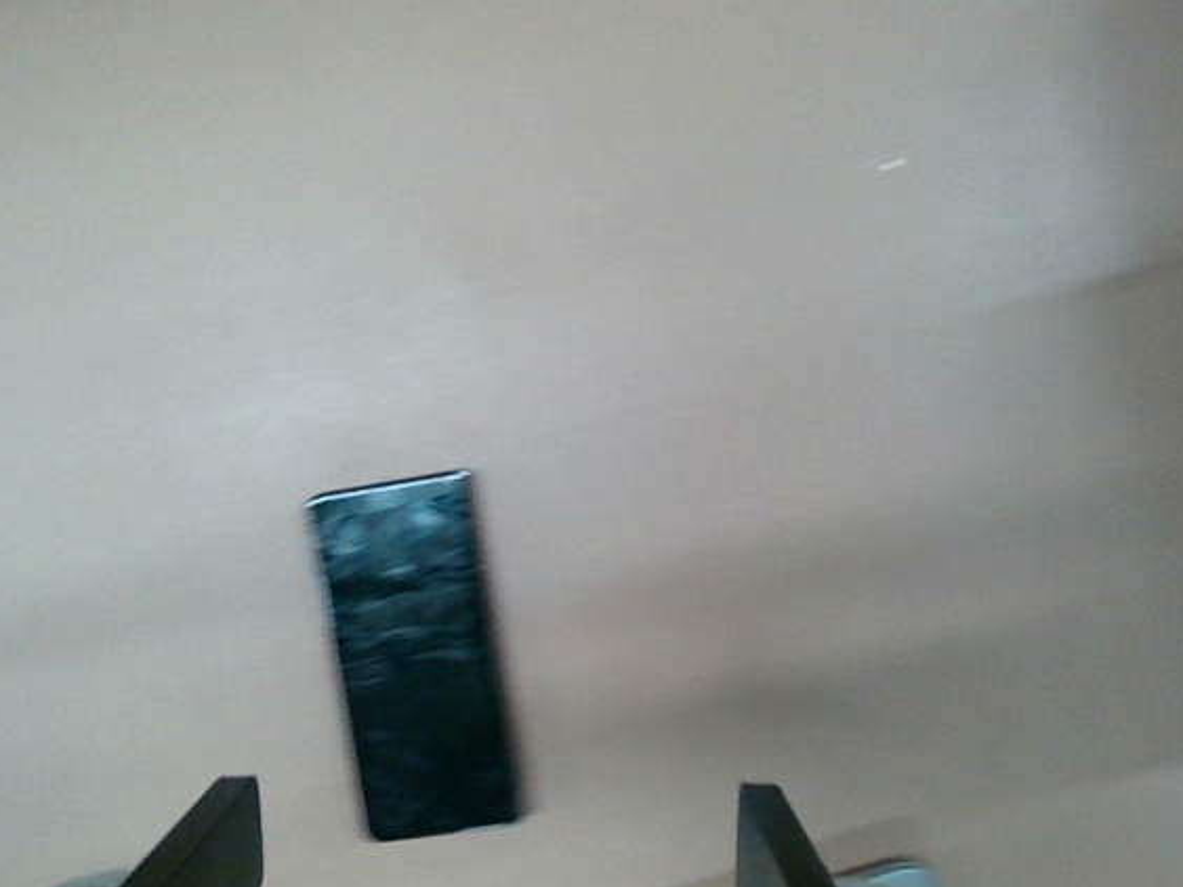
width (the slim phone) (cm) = 7.1
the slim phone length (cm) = 15.9
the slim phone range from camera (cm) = 36.1
